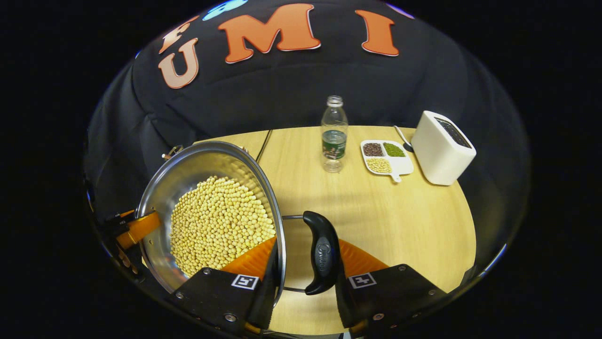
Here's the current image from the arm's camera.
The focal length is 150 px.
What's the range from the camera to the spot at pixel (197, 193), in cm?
20.6 centimeters
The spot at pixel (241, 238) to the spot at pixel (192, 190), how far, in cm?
13.6 centimeters
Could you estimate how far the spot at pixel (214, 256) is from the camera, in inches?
5.8 inches
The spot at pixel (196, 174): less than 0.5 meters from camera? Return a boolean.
true
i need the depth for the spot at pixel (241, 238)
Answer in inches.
6.4 inches
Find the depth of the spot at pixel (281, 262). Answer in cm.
9.1 centimeters
